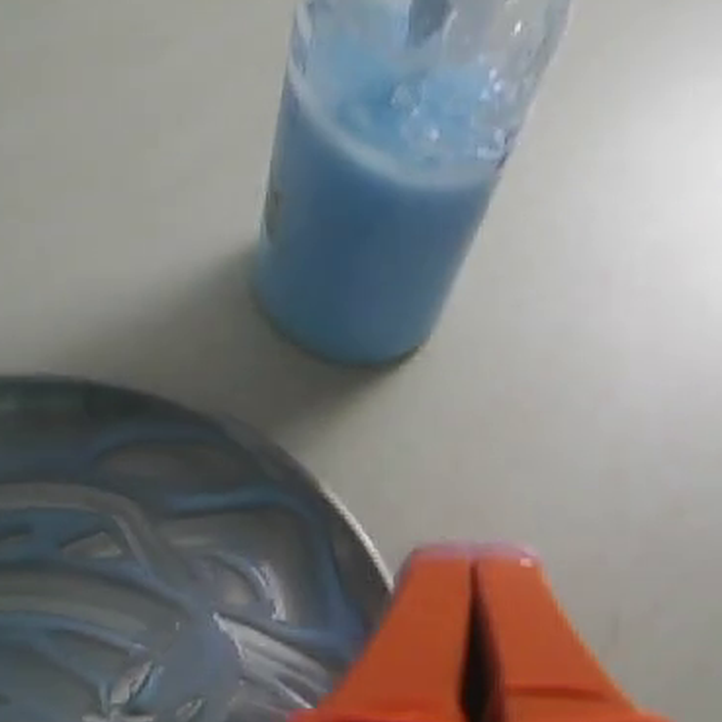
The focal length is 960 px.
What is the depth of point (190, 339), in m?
0.407
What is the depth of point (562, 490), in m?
0.417
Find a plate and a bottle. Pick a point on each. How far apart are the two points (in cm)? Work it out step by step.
Plate: at (63, 609), depth ≈ 33.4 cm
Bottle: at (394, 159), depth ≈ 30.8 cm
Gap in the image plane ≈ 18.9 cm
Depth gap = 33.4 − 30.8 = 2.6 cm
Distance = √(gap in the image plane² + depth gap²) = √(18.9² + 2.6²) = 19.1 cm
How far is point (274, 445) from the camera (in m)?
0.391
